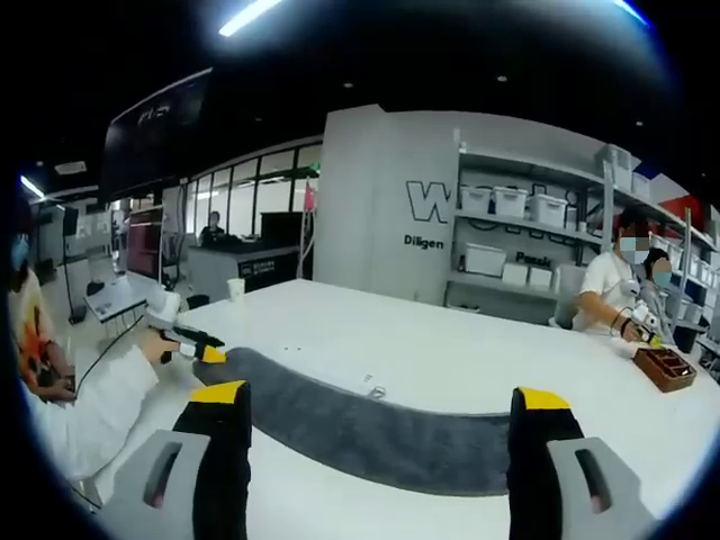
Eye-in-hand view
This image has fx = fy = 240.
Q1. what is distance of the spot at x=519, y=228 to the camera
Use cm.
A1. 217.4 cm

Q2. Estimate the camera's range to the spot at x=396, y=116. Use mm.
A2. 2419 mm

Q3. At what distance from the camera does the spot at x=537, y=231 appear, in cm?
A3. 209.5 cm

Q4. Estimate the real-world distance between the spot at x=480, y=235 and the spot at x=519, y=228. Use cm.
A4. 45.0 cm

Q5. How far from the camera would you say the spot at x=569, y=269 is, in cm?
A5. 109.8 cm

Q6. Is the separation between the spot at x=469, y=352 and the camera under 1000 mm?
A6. yep

